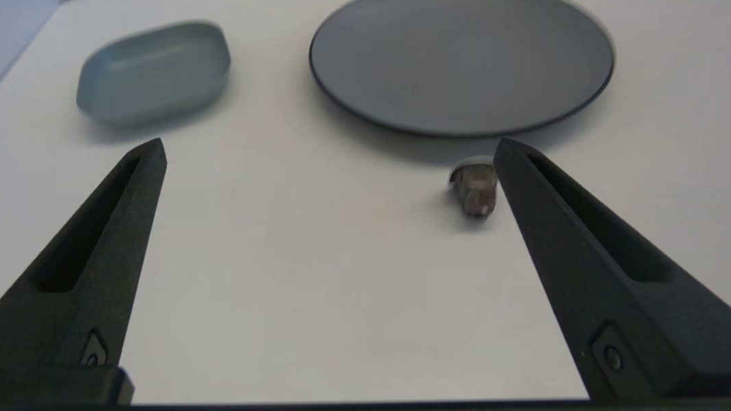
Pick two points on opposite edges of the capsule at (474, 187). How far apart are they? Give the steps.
True span ≈ 3.5 cm
Endpoints: (467, 158), (483, 218)
Apparent span = √((483 − 467)² + (218 − 158)²) = 62 px
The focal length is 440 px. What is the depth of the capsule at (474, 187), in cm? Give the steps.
Distance from the camera = focal length × true span ÷ apparent span = 440 × 3.5 ÷ 62 = 24.8 cm
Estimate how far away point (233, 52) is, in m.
0.42
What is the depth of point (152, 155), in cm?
11.0
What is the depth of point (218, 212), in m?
0.29
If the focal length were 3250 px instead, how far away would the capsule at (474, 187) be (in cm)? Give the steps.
Distance from the camera = focal length × true span ÷ apparent span = 3250 × 3.5 ÷ 62 = 183.5 cm
